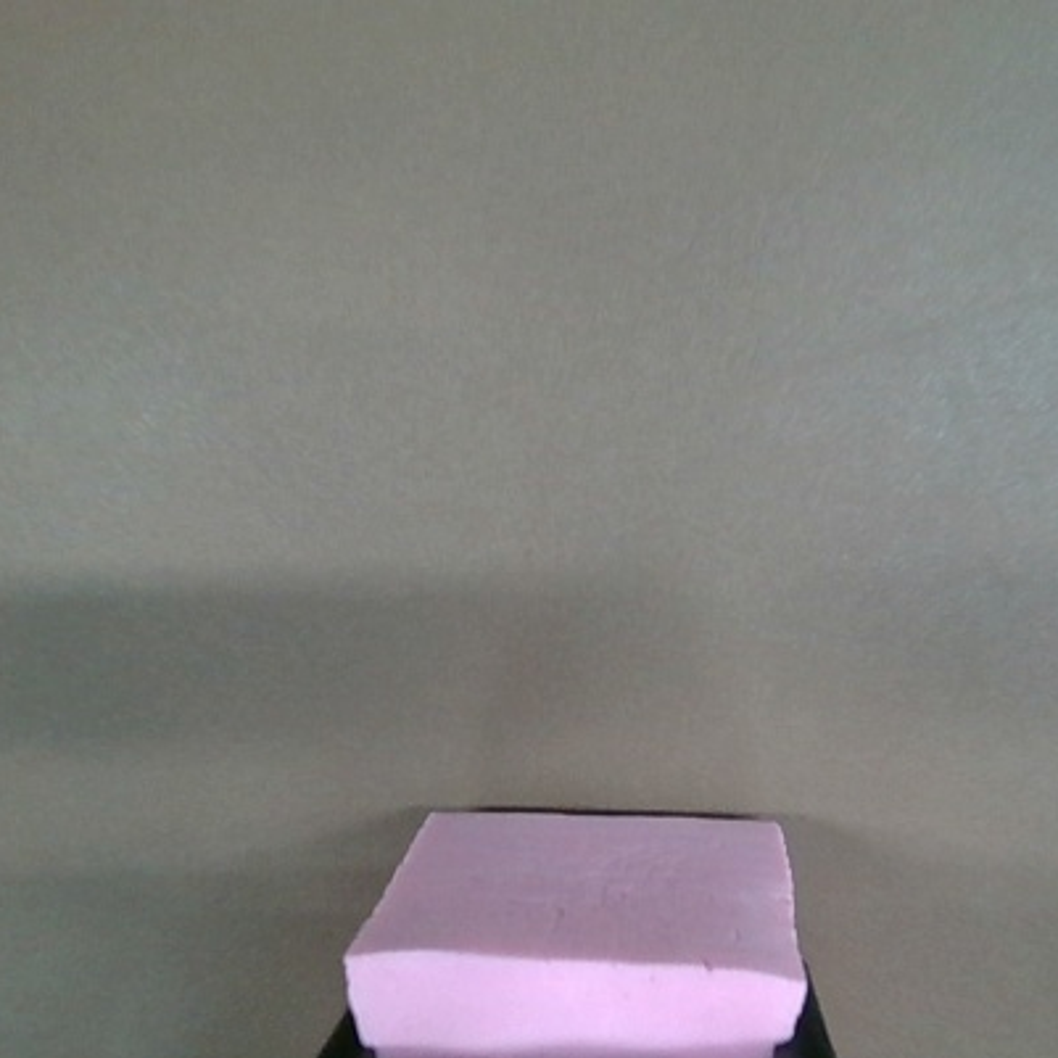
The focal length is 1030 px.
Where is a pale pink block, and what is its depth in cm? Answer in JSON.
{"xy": [523, 930], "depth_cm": 13.1}
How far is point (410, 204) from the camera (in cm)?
18.2
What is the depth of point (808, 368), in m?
0.184
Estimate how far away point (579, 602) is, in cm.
18.8
